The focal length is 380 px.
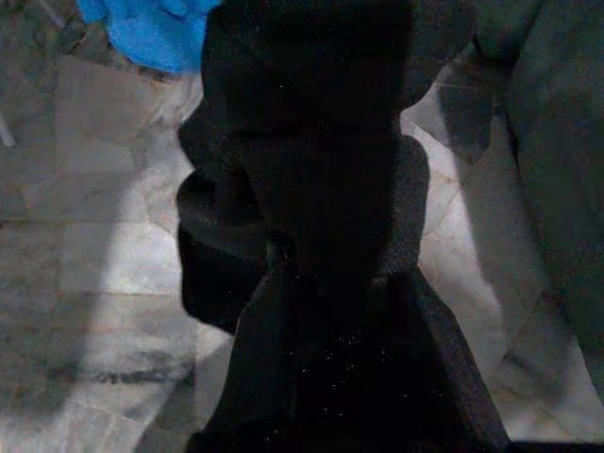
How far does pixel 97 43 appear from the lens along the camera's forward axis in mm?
1008

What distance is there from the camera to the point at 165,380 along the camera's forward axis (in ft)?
2.15

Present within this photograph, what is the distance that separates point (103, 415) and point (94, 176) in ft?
1.59

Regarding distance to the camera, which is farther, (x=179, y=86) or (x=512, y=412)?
(x=179, y=86)

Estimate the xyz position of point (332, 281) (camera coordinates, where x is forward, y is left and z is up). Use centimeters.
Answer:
(6.8, -0.6, -1.1)

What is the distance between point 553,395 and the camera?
68.2cm

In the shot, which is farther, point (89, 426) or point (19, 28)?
point (19, 28)

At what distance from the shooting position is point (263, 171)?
0.230 feet

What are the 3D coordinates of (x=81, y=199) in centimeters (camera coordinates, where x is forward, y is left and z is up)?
(81.3, 46.8, 4.4)

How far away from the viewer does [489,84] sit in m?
0.97

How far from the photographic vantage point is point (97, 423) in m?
0.63

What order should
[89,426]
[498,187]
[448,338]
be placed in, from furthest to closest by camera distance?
[498,187] → [89,426] → [448,338]

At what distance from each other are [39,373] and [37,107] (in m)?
0.62

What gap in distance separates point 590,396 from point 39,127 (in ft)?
4.15

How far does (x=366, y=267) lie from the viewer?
2.62 inches

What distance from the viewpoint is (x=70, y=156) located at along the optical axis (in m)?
0.86

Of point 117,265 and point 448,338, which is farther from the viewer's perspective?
point 117,265

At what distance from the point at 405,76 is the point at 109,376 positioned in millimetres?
750

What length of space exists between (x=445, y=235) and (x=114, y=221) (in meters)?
0.69

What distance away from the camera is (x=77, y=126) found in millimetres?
891

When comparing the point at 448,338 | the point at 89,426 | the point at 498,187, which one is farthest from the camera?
the point at 498,187

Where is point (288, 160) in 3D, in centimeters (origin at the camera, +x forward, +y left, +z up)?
(6.7, 0.2, 1.0)

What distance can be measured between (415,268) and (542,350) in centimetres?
80.8
